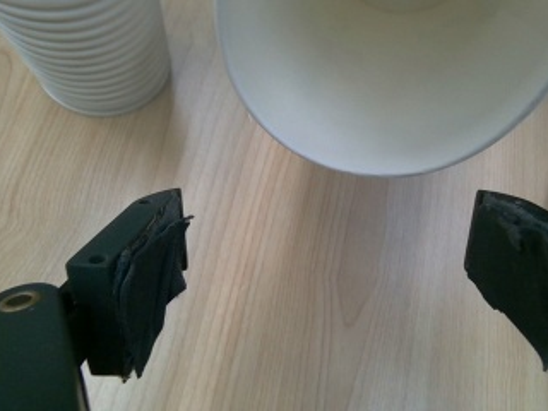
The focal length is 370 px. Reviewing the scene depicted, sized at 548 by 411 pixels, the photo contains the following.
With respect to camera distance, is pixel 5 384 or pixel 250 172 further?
pixel 250 172

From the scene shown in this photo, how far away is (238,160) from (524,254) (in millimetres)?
158

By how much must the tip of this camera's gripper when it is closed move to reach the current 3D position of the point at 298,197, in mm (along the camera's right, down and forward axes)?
(0, -6, 98)

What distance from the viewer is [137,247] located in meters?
0.075

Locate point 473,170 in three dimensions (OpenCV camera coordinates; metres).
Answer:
(0.126, -0.022, 0.230)

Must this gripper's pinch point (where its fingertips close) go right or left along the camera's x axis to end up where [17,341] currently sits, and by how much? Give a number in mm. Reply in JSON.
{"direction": "left", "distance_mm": 53}

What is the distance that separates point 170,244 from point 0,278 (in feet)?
0.462

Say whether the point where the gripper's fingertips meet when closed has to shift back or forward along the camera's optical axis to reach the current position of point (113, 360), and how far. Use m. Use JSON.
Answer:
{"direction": "back", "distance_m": 0.039}

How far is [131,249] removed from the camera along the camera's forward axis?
0.073 meters

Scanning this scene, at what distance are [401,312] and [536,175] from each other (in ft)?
0.444

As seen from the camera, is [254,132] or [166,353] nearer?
[166,353]

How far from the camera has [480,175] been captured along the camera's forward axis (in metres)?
0.230

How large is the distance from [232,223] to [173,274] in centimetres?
11.0

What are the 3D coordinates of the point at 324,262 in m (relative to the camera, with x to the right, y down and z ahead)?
(0.027, 0.031, 0.200)

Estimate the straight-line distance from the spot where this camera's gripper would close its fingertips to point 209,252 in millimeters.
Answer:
98

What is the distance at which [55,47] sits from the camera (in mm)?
160

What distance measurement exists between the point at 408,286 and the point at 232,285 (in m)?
0.096

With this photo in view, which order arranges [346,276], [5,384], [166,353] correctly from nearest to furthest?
[5,384], [166,353], [346,276]

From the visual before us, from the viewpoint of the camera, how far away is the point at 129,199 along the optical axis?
0.197m

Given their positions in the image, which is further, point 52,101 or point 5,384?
point 52,101

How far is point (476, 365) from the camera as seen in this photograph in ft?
0.632

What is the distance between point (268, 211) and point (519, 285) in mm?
139

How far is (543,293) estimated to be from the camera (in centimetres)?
7.2

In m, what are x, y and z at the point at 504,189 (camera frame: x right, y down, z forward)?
(0.146, -0.010, 0.229)

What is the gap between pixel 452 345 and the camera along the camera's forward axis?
0.194m

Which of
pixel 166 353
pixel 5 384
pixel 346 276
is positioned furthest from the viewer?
pixel 346 276

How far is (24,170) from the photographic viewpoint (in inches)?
7.69
